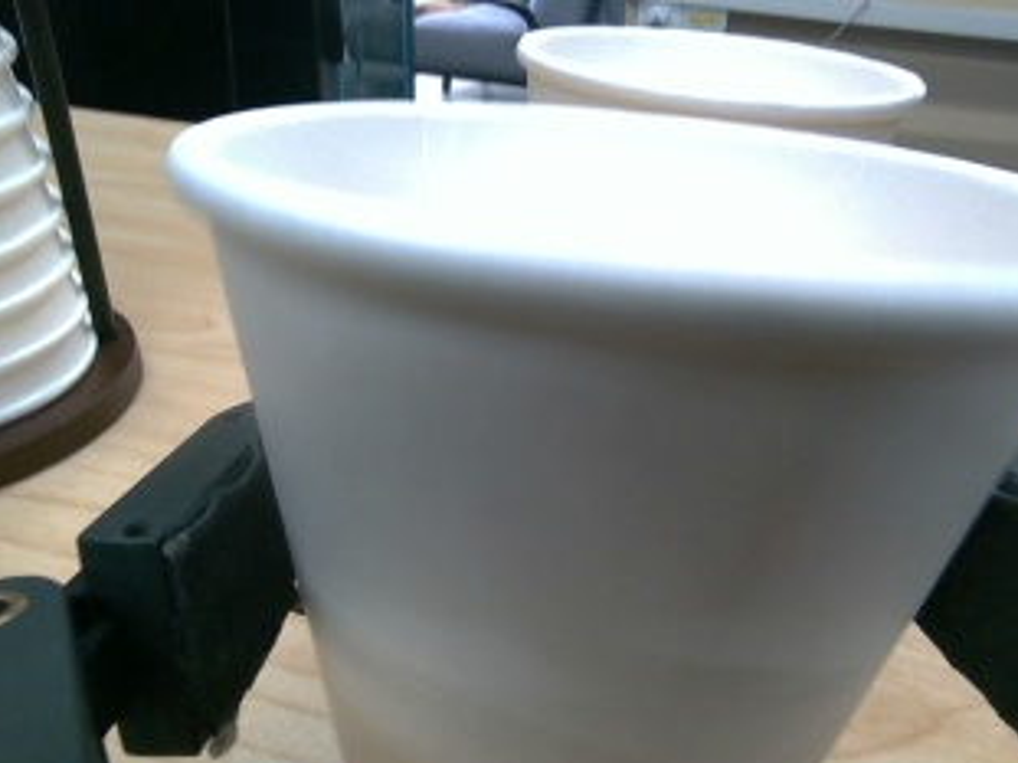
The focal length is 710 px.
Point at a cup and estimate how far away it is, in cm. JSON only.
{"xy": [829, 76], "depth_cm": 17.6}
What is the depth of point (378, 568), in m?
0.062
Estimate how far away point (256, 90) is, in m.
1.387
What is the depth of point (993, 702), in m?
0.075
